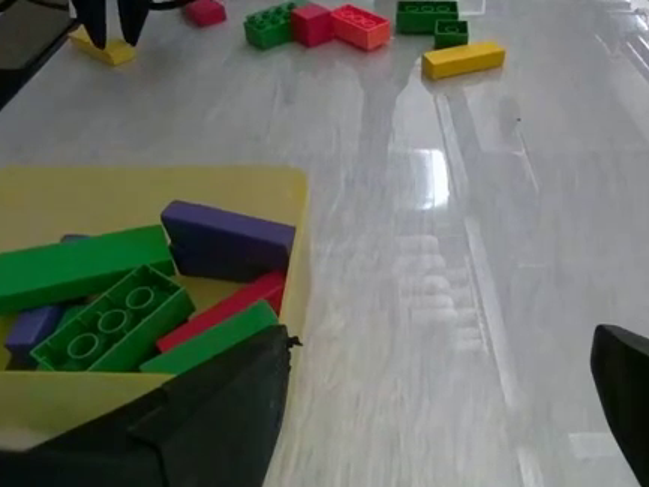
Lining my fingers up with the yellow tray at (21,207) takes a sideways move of 0.22 metres to the left.
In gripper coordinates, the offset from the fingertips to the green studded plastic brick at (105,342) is 0.15 metres to the left, 0.06 metres down and 0.12 metres forward.
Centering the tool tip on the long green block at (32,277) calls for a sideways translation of 0.19 metres to the left.
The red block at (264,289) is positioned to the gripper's left.
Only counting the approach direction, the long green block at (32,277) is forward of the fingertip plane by 0.14 metres.
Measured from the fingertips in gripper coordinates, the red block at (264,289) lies 0.08 metres to the left, 0.05 metres down and 0.14 metres forward.
